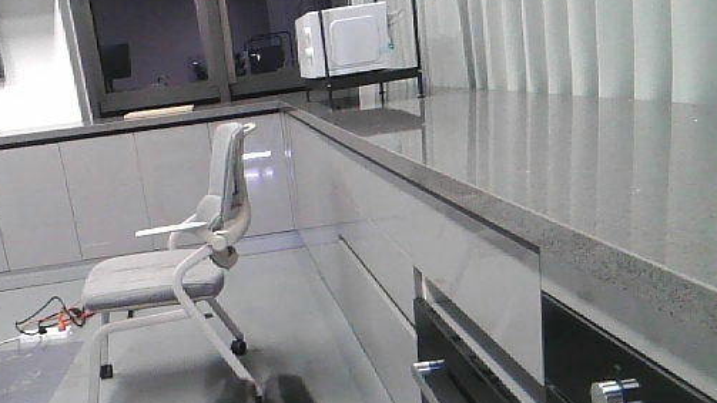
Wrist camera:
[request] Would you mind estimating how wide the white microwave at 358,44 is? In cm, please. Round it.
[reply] ~25 centimeters
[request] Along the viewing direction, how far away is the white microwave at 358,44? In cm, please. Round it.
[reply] ~272 centimeters
